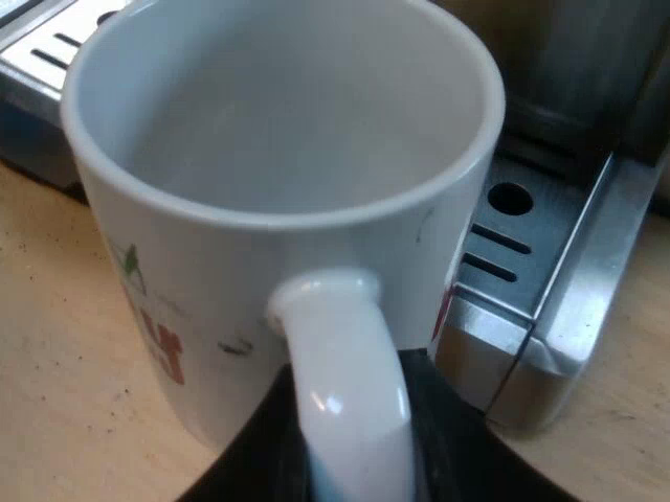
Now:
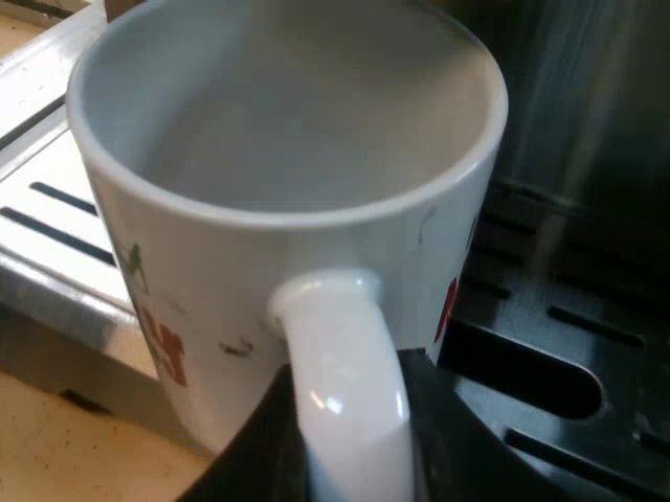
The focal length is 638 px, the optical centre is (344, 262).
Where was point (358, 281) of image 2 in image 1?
moved
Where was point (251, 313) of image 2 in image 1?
moved
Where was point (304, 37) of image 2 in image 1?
out of view
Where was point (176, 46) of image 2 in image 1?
out of view
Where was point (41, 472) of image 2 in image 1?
[49, 259]
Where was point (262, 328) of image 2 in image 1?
moved
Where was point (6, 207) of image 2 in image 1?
[26, 69]
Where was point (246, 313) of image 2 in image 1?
moved
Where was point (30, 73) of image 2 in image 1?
out of view
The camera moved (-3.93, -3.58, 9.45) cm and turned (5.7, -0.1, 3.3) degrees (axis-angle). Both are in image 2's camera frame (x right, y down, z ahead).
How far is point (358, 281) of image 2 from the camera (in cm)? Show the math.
In image 1: it moved, so can't triangulate
Estimated depth ≈ 11.0 cm
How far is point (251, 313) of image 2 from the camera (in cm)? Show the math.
In image 1: it moved, so can't triangulate
Estimated depth ≈ 11.7 cm
